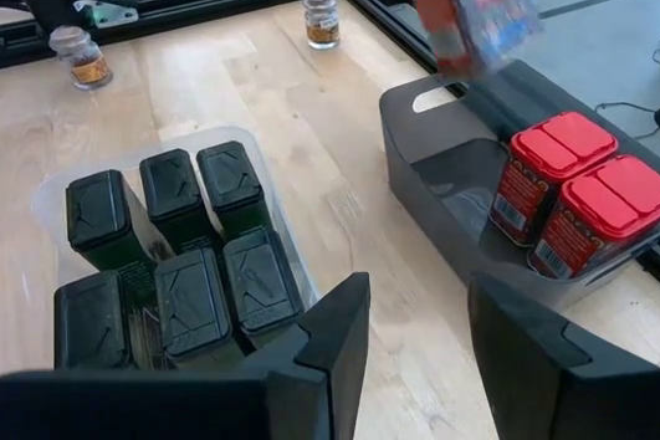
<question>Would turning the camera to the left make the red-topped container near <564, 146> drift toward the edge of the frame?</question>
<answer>yes</answer>
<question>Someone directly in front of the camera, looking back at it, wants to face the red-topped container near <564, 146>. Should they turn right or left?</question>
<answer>left</answer>
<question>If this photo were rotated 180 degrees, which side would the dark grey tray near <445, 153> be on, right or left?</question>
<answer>left</answer>
